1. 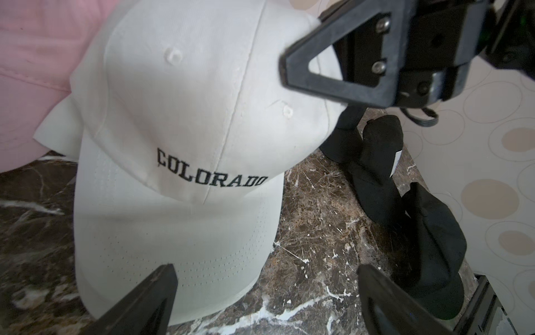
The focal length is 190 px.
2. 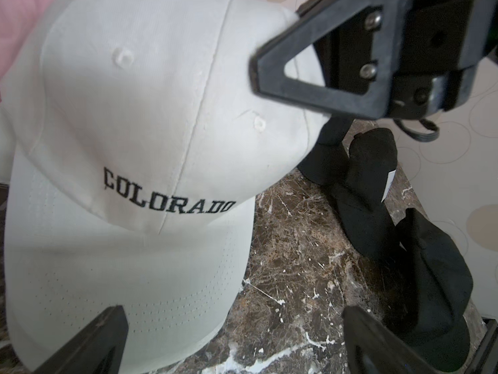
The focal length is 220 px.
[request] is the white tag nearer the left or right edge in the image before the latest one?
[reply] right
